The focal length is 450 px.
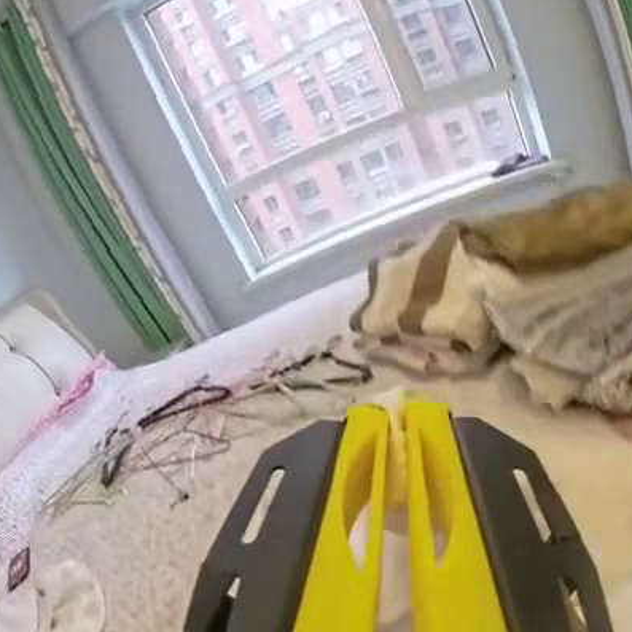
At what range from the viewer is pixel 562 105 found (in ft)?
6.997

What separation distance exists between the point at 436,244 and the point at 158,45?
94.80 inches

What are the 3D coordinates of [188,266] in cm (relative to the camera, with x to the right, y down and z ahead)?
(-76.5, -31.0, 269.6)

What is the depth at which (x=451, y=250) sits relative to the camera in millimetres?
865

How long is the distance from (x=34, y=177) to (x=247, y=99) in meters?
1.314

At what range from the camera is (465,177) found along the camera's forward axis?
255.8 centimetres

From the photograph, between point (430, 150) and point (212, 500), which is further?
point (430, 150)

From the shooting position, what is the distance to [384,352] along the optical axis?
1.012 m

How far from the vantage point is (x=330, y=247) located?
255.4 centimetres

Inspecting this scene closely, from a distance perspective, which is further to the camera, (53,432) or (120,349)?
(120,349)

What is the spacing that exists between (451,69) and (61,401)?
2.586 metres

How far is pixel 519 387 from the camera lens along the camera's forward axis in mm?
707

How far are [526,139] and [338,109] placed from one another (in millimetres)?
1095

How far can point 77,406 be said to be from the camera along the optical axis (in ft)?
5.910

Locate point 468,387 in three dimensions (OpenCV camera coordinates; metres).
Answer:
(0.283, 0.128, 0.790)

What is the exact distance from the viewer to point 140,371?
6.873 ft

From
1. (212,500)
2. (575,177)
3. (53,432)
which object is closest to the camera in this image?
(212,500)

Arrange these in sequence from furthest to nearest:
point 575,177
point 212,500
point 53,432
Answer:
point 575,177 > point 53,432 > point 212,500

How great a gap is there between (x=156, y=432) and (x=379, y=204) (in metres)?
1.924

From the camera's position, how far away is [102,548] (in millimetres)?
930

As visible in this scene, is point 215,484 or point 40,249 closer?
point 215,484

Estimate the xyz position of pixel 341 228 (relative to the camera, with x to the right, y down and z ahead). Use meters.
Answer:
(0.145, -0.536, 2.745)

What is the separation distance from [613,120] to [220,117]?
2.223 metres
